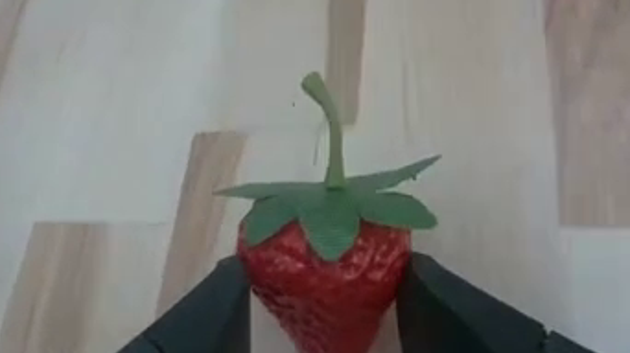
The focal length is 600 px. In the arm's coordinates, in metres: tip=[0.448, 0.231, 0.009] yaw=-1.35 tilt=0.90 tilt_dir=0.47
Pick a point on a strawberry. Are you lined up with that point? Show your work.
Strawberry: pixel (324, 274)
Going straight down, the gripper lands at: (326, 278)
Gap right in the image ~ 0.002 m
Gap up in the image ~ -0.004 m
Image right, in the arm's axes = (cos(yaw), sin(yaw)) = (cos(-1.35), sin(-1.35)) = (0.219, -0.976)
Image up, in the arm's axes = (-sin(yaw), cos(yaw)) = (0.976, 0.219)
Move = gap right * image right + gap up * image up = 0.002 * (0.219, -0.976) + (-0.004) * (0.976, 0.219) = (-0.003, -0.003) m
Goal = tip + move = (0.448, 0.231) + (-0.003, -0.003) = (0.445, 0.228) m
Distance to move = sqrt((-0.003)**2 + (-0.003)**2) = 0.004 m
Lined up (within 0.02 m)? 0.004 < 0.02, so yes
